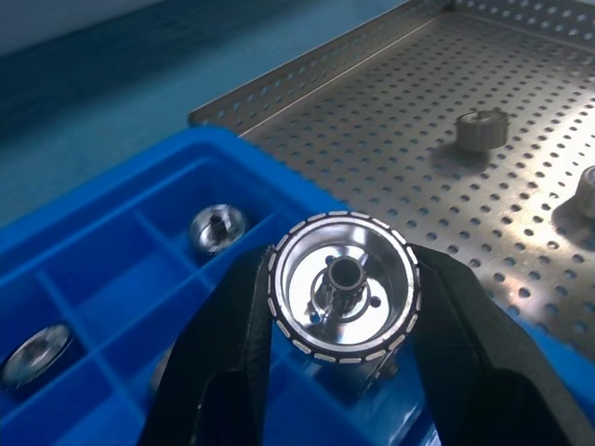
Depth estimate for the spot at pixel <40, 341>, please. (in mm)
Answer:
164 millimeters.
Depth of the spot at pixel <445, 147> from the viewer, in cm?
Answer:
29.7 centimeters.
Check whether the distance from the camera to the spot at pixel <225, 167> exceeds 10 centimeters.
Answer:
Yes.
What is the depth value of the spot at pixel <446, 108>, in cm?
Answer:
33.3 centimeters.
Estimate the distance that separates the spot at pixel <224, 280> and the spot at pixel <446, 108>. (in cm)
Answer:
31.6 centimeters.
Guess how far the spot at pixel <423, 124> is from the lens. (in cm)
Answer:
31.7 centimeters.
